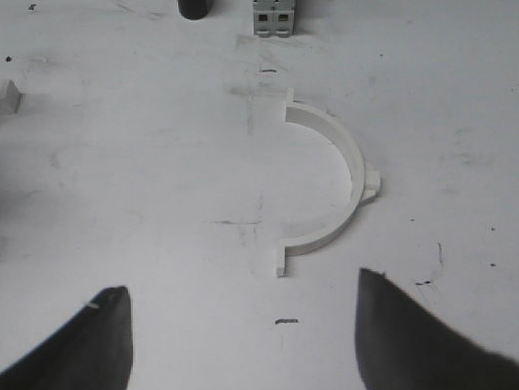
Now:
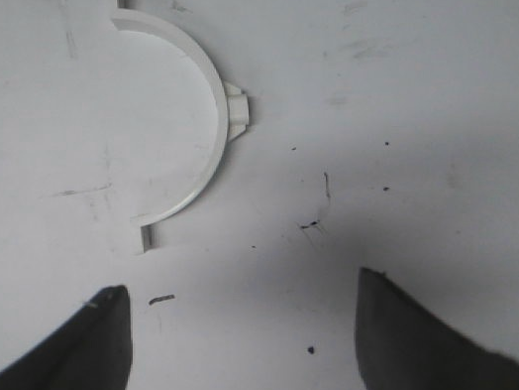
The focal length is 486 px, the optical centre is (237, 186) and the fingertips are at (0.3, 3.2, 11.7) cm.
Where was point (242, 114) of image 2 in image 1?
[375, 182]
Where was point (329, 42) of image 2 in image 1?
[444, 150]
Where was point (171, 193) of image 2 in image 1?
[307, 233]
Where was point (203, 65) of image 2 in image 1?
[346, 150]
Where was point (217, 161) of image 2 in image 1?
[349, 216]
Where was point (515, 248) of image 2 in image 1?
out of view
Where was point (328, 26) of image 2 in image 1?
[443, 140]
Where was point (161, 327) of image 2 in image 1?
[283, 344]
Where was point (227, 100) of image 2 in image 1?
[365, 171]
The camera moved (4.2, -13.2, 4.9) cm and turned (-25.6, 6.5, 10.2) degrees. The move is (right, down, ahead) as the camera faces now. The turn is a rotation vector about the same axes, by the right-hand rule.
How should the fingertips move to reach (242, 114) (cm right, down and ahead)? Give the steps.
In image 1: (375, 182)
Lens distortion: small
With the camera's turn undone = (375, 182) rotated by (25.6, -6.5, -10.2) degrees = (306, -71)
Parallax in y = -71 − 114 = -185 px
Pixels from centre = -71 − 186 = -257 px
Depth = (focal length × move down − pixels from centre × move ahead) ÷ parallax = (486 × (-13.2) − (-257) × 4.9) ÷ (-185) = (-6415.2 − (-1259.3)) ÷ (-185) = -5155.9 ÷ (-185) = 27.9 cm
Right of the camera = (x − centre x) × depth ÷ focal length = (242 − 237) × 27.9 ÷ 486 = 0.3 cm
Down from the camera = (y − centre y) × depth ÷ focal length = (114 − 186) × 27.9 ÷ 486 = -4.1 cm
From the fingertips = (right, down, depth) − fingertips = (0.3, -4.1, 27.9) − (0.3, 3.2, 11.7) = (0.0, -7.3, 16.2) cm
Would the fingertips close on that exact spot? no
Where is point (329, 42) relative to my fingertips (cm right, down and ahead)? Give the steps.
In image 1: (444, 150)
Lens distortion: small
With the camera's turn undone = (444, 150) rotated by (25.6, -6.5, -10.2) degrees = (377, -123)
Parallax in y = -123 − 42 = -165 px
Pixels from centre = -123 − 186 = -309 px
Depth = (focal length × move down − pixels from centre × move ahead) ÷ parallax = (486 × (-13.2) − (-309) × 4.9) ÷ (-165) = (-6415.2 − (-1514.1)) ÷ (-165) = -4901.1 ÷ (-165) = 29.7 cm
Right of the camera = (x − centre x) × depth ÷ focal length = (329 − 237) × 29.7 ÷ 486 = 5.6 cm
Down from the camera = (y − centre y) × depth ÷ focal length = (42 − 186) × 29.7 ÷ 486 = -8.8 cm
From the fingertips = (right, down, depth) − fingertips = (5.6, -8.8, 29.7) − (0.3, 3.2, 11.7) = (5.3, -12.0, 18.0) cm
Would the fingertips close on that exact spot? no
